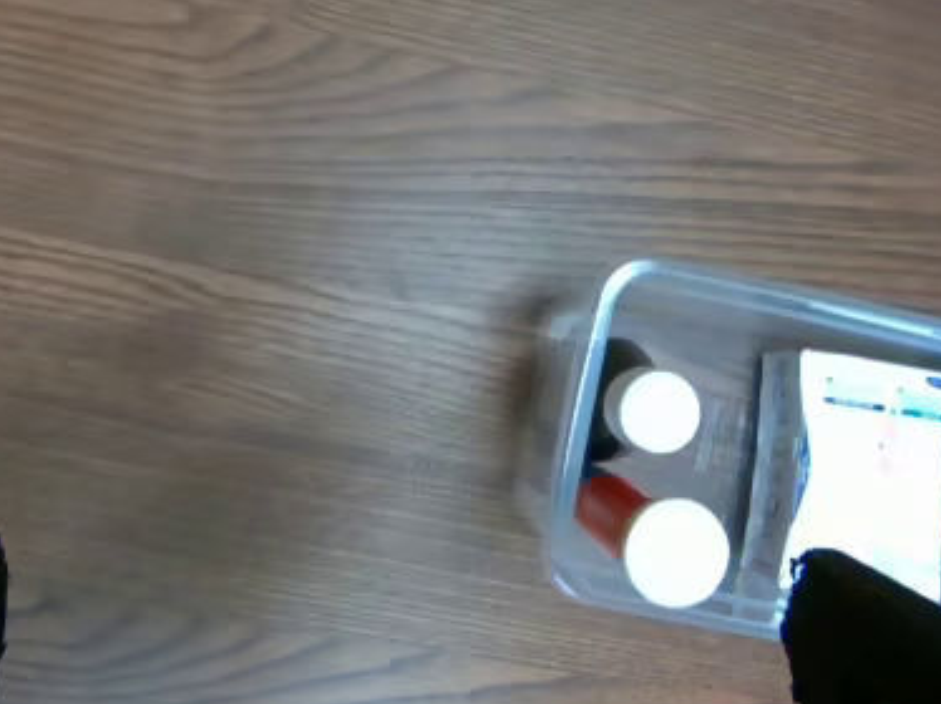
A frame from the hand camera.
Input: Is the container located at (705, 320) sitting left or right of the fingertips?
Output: right
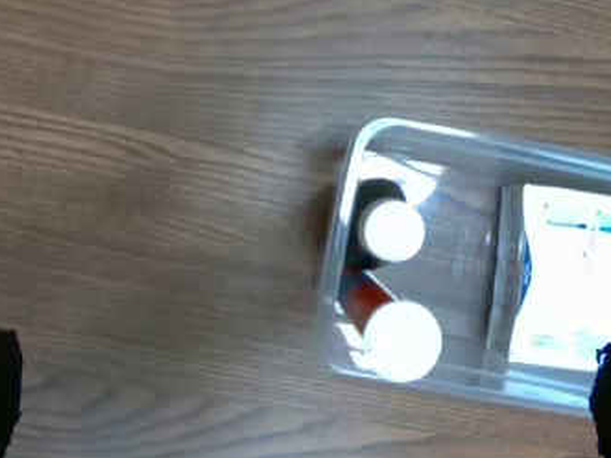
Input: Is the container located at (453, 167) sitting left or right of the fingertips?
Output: right
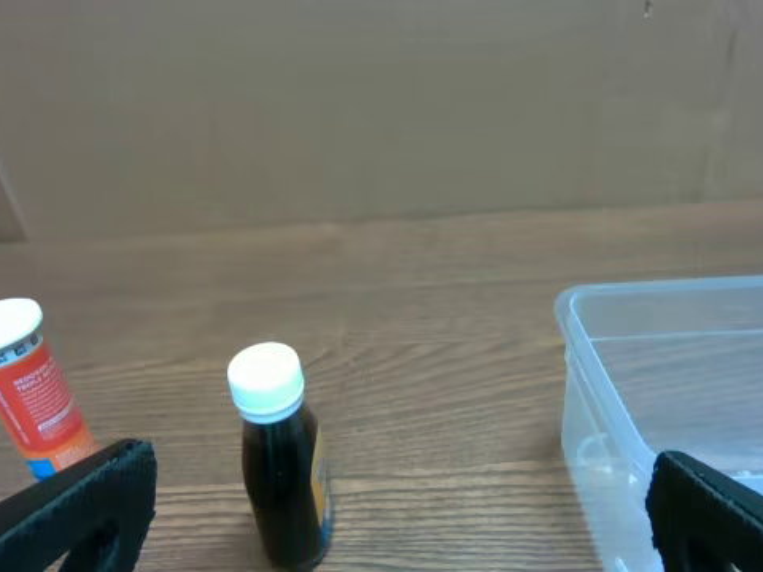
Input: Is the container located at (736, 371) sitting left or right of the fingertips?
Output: right
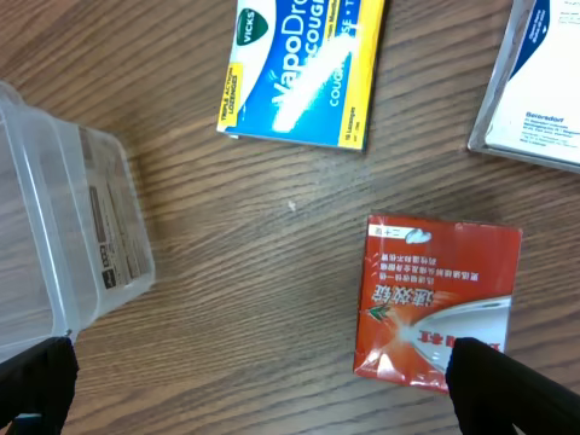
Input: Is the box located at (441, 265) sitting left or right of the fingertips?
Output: right
